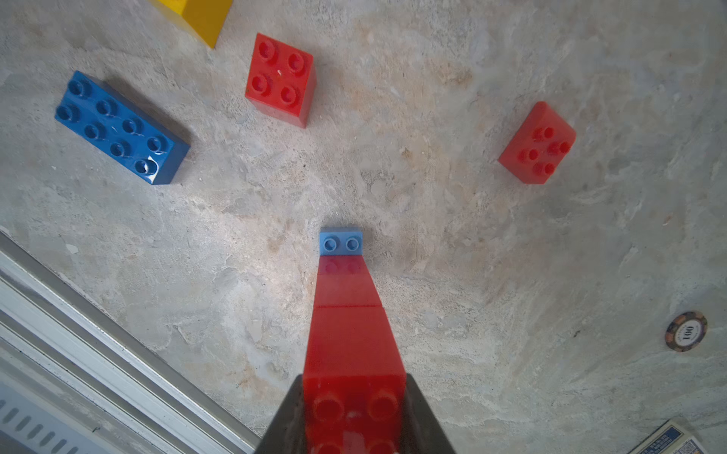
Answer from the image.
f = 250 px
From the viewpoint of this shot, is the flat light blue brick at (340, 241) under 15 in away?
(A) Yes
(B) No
A
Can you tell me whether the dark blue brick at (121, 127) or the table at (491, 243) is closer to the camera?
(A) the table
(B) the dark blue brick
B
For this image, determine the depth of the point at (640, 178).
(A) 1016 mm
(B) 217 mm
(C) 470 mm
B
